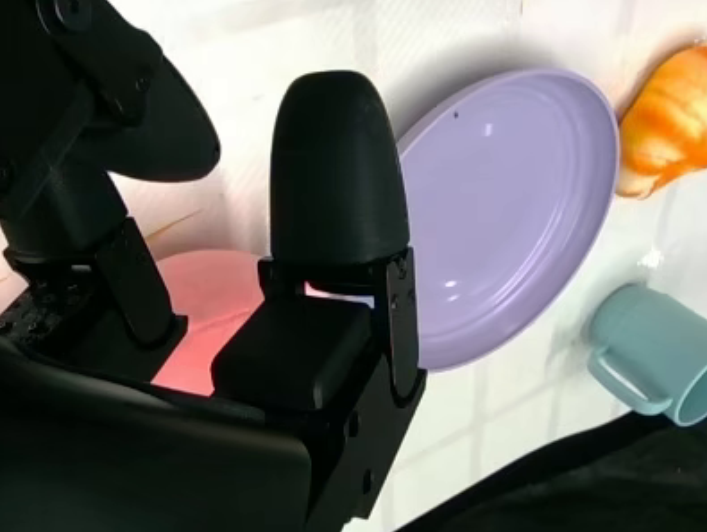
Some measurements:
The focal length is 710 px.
How far does the camera sit from the plate at (519, 190)? Reply in plain English.
Answer: The plate at (519, 190) sits 17.0 in from the camera.
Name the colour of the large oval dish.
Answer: Light purple
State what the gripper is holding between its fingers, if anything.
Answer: The gripper isn't holding anything between its fingers.
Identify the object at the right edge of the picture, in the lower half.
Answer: It is a mug with a handle, lying on its side.
how far apart pixel (650, 224) and the plate at (519, 190)
Reply in plain English.
Answer: The straight-line distance between pixel (650, 224) and the plate at (519, 190) is 6.5 in.
